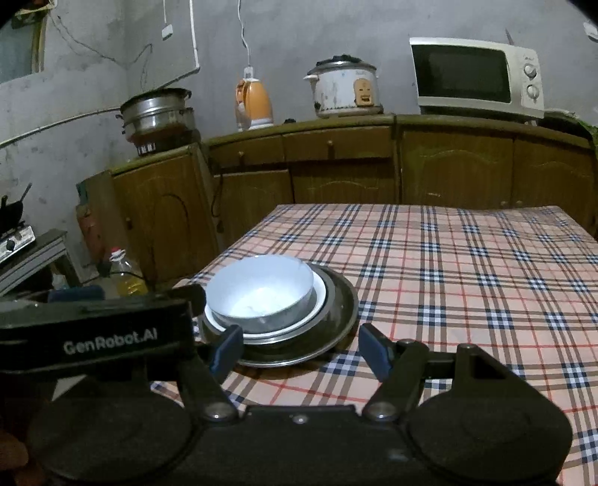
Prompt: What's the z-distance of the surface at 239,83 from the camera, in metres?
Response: The surface at 239,83 sits about 0.962 m away.

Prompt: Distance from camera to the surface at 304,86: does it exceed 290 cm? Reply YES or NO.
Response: NO

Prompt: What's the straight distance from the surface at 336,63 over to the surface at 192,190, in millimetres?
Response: About 794 mm apart.

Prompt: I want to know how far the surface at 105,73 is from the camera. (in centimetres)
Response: The surface at 105,73 sits about 139.9 cm away.

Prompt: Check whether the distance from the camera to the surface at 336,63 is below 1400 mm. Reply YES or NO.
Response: YES

